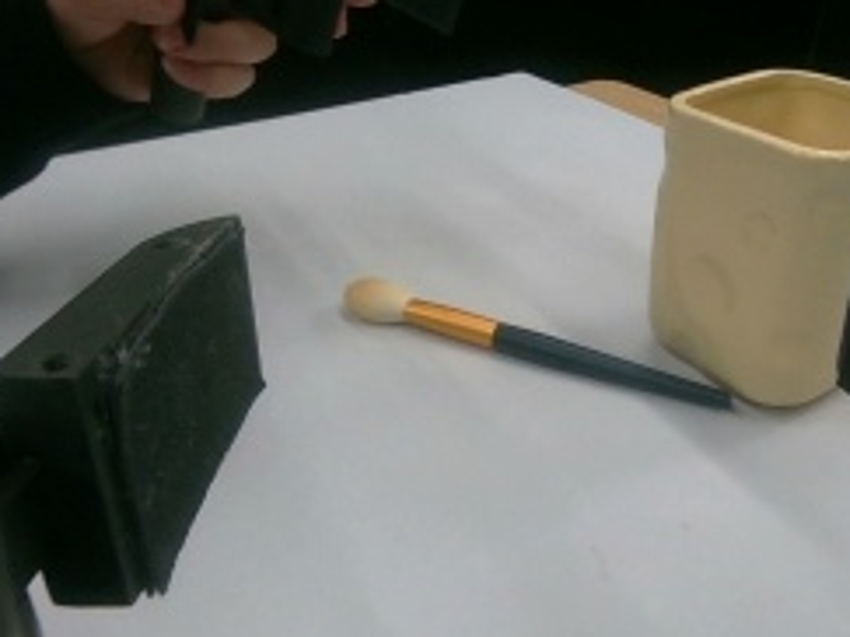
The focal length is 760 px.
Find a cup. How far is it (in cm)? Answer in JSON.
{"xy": [781, 183], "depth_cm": 25.3}
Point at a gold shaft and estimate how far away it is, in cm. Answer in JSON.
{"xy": [431, 316], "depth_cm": 34.7}
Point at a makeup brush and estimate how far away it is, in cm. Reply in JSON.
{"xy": [379, 302], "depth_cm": 35.3}
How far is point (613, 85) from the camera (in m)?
0.74
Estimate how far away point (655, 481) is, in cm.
27.1
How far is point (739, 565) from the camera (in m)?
0.24
